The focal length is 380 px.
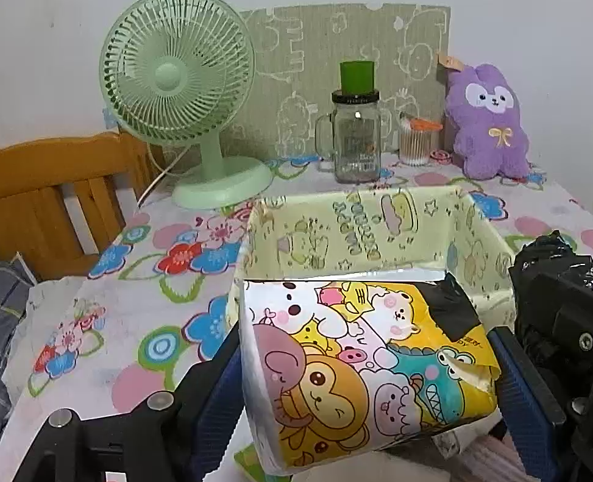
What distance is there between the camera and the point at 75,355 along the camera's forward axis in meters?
0.33

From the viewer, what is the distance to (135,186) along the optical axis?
27.77 inches

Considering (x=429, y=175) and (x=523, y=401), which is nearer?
(x=523, y=401)

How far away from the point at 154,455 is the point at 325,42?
0.66 m

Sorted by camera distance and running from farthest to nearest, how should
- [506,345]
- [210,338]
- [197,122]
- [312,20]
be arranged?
[312,20]
[197,122]
[210,338]
[506,345]

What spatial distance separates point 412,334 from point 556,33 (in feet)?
2.50

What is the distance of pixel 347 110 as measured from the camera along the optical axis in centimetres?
51.7

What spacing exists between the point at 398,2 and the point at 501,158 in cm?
32.6

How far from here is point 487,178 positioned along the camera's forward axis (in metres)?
0.54

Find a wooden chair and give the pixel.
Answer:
(31, 199)

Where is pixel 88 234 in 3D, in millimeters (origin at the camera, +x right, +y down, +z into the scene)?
(-507, -12, 806)

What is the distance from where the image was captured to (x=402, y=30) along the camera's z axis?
564 millimetres

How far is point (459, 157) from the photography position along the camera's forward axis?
625mm

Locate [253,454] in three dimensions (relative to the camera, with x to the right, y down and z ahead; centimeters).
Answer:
(-3.3, 13.5, 21.2)

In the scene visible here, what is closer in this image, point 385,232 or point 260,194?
point 385,232

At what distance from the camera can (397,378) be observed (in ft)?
0.29

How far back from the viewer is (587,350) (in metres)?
0.07

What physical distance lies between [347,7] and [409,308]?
61.3 cm
